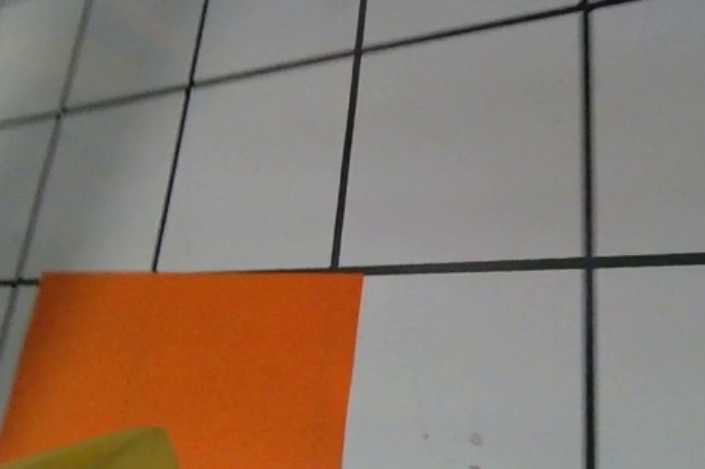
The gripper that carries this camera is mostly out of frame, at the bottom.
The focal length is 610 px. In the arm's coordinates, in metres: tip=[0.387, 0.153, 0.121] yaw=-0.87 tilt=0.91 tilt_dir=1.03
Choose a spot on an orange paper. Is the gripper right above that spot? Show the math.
Orange paper: at (236, 363)
Spot straight below the gripper: (582, 461)
Offset right in the image ≈ -0.136 m
Offset up in the image ≈ 0.040 m
Image right, in the arm's axes = (cos(yaw), sin(yaw)) = (cos(-0.87), sin(-0.87)) = (0.645, -0.764)
Image up, in the arm's axes = (-sin(yaw), cos(yaw)) = (0.764, 0.645)
Move = offset right × image right + offset up × image up = -0.136 × (0.645, -0.764) + 0.040 × (0.764, 0.645) = (-0.057, 0.130) m
New position = tip + move = (0.387, 0.153) + (-0.057, 0.130) = (0.330, 0.283) m
Distance to move = √((-0.057)² + 0.130²) = 0.142 m
Lined up (within 0.02 m)? 0.142 ≥ 0.02, so no
